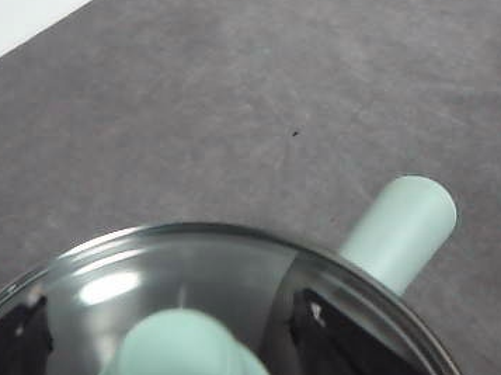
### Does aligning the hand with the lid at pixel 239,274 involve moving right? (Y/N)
Y.

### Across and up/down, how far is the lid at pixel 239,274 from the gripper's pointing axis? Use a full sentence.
The sideways and vertical offset from the gripper's axis to the lid at pixel 239,274 is 2.3 centimetres right and 4.4 centimetres down.

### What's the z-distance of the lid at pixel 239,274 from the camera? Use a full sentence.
The depth of the lid at pixel 239,274 is 22.1 centimetres.

